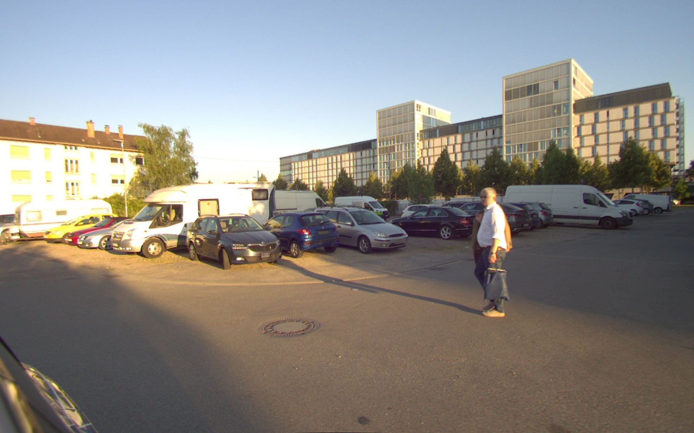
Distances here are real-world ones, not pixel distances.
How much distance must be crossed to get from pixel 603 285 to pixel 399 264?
468 cm

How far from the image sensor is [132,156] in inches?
1980

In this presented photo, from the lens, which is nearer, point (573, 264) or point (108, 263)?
point (573, 264)

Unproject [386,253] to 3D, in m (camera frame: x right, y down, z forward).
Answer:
(1.55, 1.26, 12.33)

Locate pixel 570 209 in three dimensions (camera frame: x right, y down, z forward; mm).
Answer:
(13711, -320, 21648)

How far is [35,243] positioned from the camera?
21.1 meters

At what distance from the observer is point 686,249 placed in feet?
37.1

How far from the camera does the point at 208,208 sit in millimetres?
14258

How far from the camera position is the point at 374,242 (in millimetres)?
11944

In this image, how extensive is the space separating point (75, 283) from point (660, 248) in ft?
55.4

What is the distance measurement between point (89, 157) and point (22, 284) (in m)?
46.9

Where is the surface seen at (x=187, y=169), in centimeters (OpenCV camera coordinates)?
(-2019, -586, 4708)

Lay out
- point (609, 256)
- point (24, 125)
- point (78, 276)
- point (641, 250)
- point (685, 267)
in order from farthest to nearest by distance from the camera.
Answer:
point (24, 125), point (641, 250), point (609, 256), point (78, 276), point (685, 267)

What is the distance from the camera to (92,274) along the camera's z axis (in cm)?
977

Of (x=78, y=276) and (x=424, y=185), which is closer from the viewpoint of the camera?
(x=78, y=276)

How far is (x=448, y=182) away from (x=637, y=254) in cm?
6329

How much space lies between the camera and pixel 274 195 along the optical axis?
54.7 feet

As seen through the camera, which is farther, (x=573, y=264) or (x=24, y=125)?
(x=24, y=125)

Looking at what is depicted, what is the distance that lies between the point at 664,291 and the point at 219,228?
9979 millimetres

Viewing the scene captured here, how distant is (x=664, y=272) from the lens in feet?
24.5

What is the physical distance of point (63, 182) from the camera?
145ft

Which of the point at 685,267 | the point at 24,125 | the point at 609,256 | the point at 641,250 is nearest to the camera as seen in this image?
the point at 685,267

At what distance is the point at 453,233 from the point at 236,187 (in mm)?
9356
